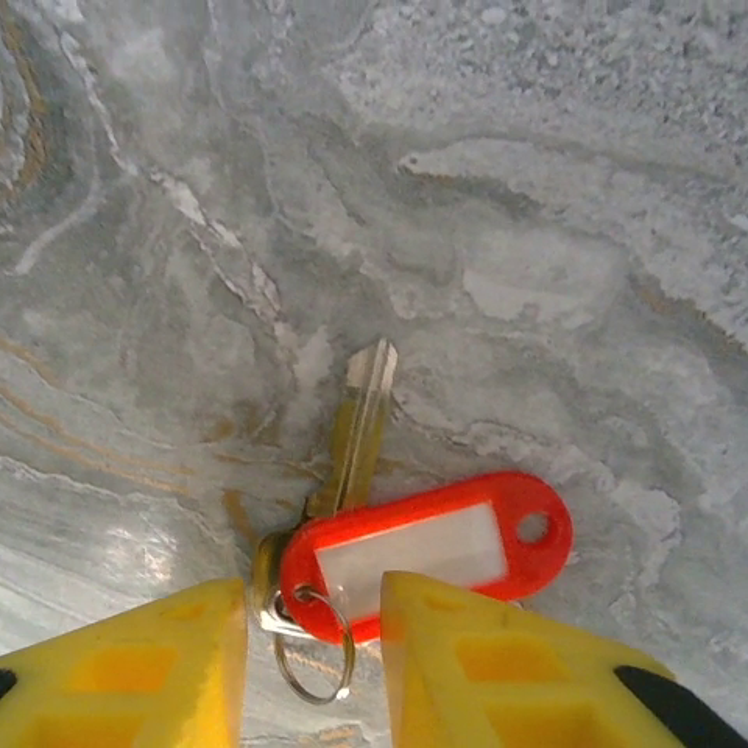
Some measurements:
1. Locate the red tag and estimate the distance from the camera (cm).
(432, 549), 10 cm
